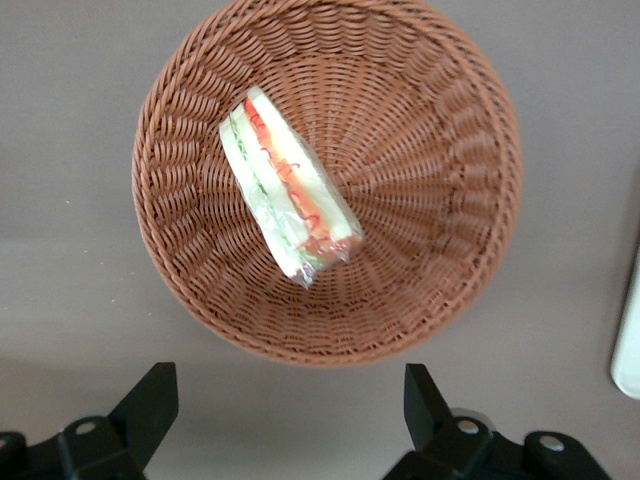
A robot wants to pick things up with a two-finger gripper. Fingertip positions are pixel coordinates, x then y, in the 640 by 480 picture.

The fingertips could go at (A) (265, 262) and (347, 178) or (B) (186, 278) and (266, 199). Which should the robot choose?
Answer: A

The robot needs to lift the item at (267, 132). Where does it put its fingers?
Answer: [[255, 251], [346, 173]]

